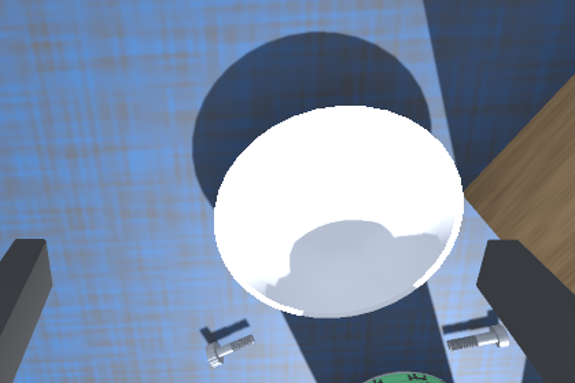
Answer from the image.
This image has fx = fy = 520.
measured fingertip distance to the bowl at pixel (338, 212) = 135 mm
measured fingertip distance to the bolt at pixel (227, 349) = 179 mm
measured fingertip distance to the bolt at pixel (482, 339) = 217 mm
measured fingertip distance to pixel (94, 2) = 142 mm
